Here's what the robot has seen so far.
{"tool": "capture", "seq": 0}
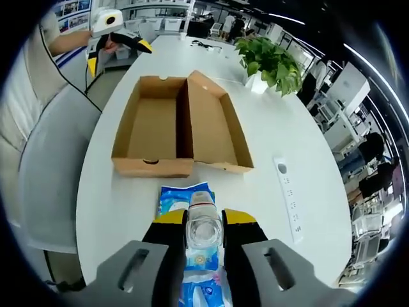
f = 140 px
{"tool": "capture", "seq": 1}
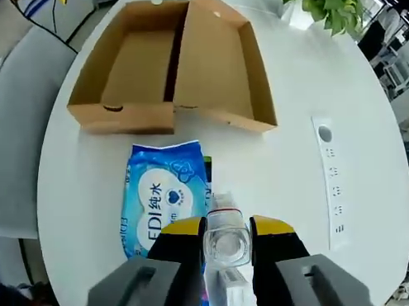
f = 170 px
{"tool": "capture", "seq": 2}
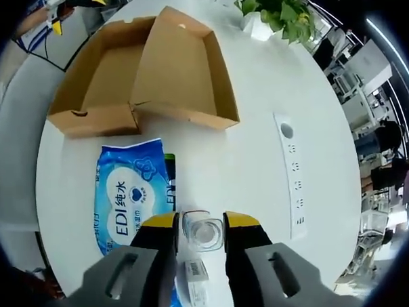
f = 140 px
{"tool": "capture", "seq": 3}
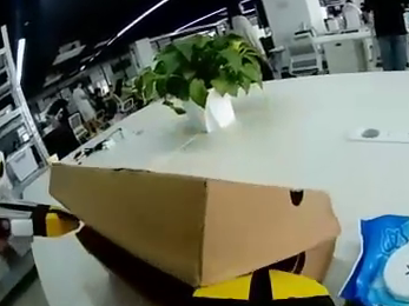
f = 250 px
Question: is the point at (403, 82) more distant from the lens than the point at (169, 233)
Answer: yes

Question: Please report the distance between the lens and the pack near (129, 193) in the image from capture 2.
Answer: about 16.3 cm

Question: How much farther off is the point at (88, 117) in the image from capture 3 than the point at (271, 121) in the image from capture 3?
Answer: about 490.6 cm

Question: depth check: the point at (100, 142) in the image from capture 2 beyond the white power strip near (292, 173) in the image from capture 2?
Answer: no

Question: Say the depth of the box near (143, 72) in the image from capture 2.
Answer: about 16.0 cm

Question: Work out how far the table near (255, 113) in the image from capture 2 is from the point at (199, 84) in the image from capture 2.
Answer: about 13.1 cm

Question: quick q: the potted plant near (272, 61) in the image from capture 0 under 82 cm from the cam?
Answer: yes

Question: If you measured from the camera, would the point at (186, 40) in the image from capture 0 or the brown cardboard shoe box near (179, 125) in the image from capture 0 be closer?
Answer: the brown cardboard shoe box near (179, 125) in the image from capture 0

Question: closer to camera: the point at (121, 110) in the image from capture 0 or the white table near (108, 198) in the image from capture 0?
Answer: the white table near (108, 198) in the image from capture 0

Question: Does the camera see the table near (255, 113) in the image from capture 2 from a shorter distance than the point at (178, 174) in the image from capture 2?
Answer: no

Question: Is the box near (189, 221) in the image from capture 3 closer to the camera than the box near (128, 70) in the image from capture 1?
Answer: yes

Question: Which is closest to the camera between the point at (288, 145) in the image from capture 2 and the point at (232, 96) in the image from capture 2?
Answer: the point at (232, 96) in the image from capture 2

